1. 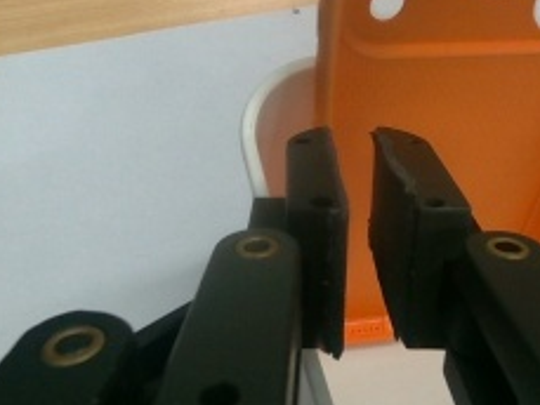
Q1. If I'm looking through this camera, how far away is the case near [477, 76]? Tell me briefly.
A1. 12.1 centimeters or so.

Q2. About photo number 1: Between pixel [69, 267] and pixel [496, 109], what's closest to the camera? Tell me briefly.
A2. Should be pixel [496, 109].

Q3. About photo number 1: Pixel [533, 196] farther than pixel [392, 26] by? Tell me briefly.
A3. My estimate is 3.2 centimeters.

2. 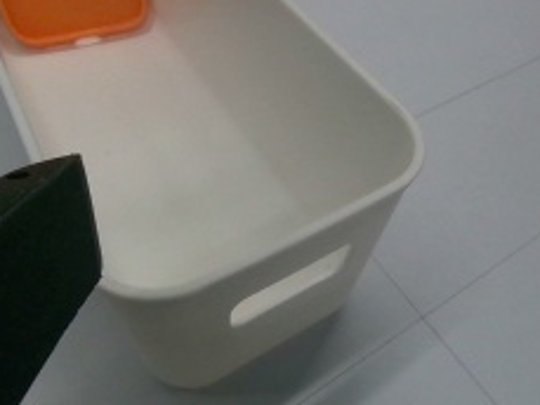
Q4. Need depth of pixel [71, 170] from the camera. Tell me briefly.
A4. 8.5 centimeters.

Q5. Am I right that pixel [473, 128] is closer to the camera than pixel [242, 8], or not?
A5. nope

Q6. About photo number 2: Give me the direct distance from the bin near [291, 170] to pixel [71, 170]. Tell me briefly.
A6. approx 15.1 centimeters

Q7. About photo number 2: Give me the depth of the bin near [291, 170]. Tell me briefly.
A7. It's 23.0 centimeters away.

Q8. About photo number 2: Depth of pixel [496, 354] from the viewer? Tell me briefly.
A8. Around 20.3 centimeters.

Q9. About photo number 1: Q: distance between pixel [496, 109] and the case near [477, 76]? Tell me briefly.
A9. 1.2 centimeters

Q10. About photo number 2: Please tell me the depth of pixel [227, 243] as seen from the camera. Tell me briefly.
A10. 22.9 centimeters from the camera.

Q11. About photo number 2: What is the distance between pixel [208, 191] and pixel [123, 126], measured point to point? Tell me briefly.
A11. That's roughly 6.0 centimeters.

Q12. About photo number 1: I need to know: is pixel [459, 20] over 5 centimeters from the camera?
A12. yep

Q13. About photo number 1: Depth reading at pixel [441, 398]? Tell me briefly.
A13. Roughly 17.6 centimeters.

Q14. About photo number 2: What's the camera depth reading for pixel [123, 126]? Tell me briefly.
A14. Close to 26.7 centimeters.

